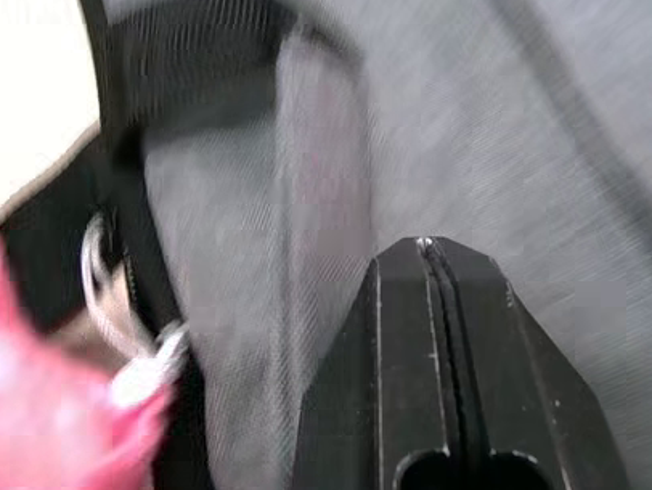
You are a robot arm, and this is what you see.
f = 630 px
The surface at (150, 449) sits 99 mm from the camera.
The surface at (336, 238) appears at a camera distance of 102 mm.
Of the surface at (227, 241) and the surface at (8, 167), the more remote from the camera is the surface at (8, 167).
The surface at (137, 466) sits 100 mm from the camera.
